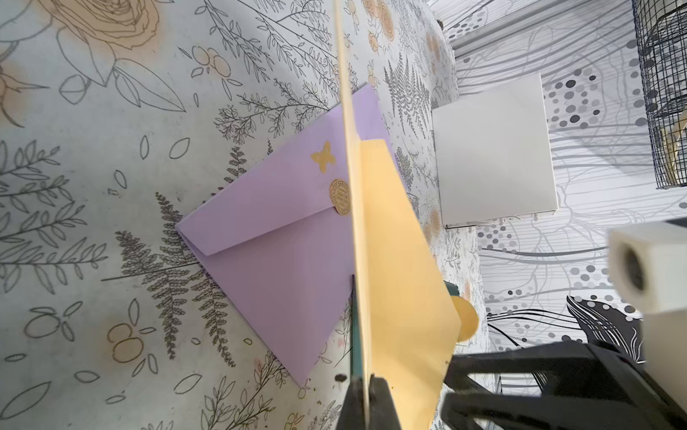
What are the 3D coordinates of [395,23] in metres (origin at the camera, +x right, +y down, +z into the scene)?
(0.066, -0.220, 0.361)

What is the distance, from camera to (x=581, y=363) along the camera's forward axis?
14.3 cm

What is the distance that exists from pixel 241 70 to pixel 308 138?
0.05m

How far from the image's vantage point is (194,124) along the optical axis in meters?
0.14

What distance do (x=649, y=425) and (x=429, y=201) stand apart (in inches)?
11.93

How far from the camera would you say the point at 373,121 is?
0.28 m

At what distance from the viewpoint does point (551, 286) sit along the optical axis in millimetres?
600

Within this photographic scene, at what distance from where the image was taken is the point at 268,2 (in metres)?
0.19

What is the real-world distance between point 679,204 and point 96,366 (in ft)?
2.64

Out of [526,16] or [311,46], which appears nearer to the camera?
[311,46]

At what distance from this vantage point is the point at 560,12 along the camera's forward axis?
1.882ft

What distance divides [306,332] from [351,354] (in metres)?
0.05

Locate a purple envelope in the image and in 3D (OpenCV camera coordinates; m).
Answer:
(277, 256), at (-0.037, 0.022, 0.165)

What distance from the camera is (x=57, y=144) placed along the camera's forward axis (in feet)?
0.33

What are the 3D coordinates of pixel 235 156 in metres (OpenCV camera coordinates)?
(-0.054, -0.028, 0.152)

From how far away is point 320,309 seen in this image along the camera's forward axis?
0.19 m

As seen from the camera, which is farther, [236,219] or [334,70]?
[334,70]

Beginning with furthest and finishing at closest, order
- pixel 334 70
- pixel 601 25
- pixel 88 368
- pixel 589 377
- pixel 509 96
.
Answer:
pixel 601 25
pixel 509 96
pixel 334 70
pixel 589 377
pixel 88 368
